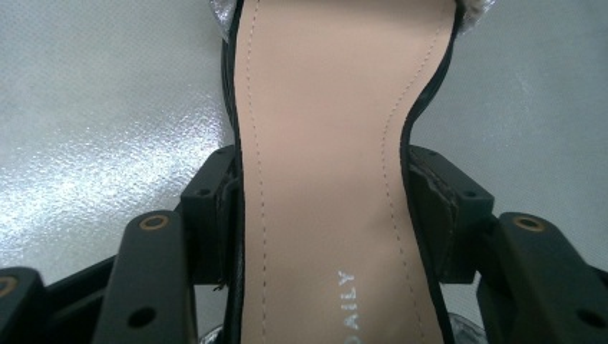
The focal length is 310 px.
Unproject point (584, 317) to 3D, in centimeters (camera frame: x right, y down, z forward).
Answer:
(4.3, 2.2, 4.7)

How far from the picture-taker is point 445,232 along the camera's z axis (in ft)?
0.241

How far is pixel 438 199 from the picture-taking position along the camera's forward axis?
0.077 metres

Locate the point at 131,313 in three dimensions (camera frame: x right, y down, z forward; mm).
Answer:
(-26, 21, 47)

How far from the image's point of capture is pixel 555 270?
5.4 centimetres

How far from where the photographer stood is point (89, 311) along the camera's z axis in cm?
6.2

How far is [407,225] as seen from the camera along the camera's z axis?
0.270 feet

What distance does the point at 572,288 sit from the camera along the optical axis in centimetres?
5.1

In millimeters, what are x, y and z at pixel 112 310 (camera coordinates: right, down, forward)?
(-29, 21, 47)

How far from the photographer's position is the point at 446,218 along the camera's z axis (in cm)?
7.3

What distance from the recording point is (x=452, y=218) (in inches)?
2.79

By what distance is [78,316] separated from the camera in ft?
0.198
